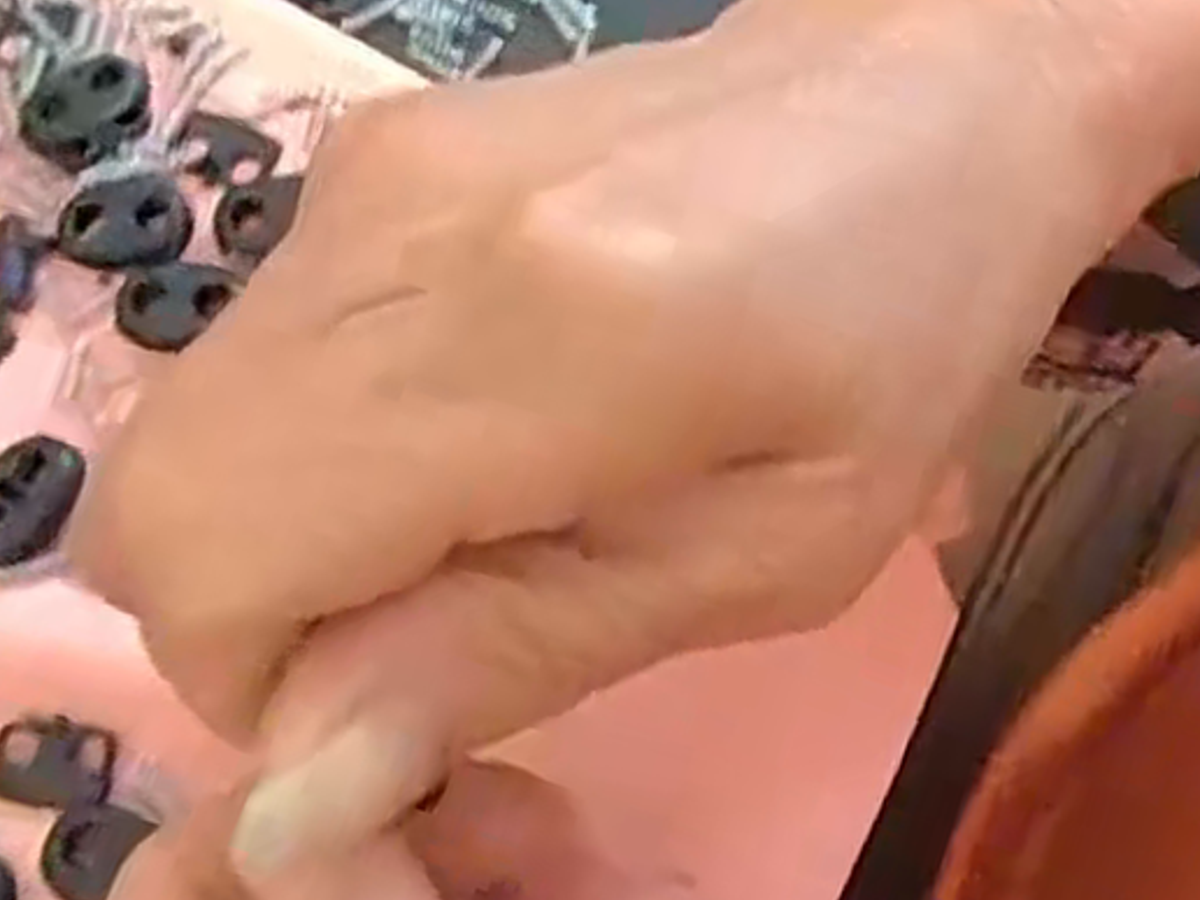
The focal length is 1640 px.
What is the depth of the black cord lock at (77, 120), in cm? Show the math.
Endpoints: (19, 112), (148, 112)
Real span ≈ 2.2 cm
Span in the image = 148 − 19 = 129 px
Distance = focal length × real span ÷ span in the image = 1640 × 2.2 ÷ 129 = 28.0 cm
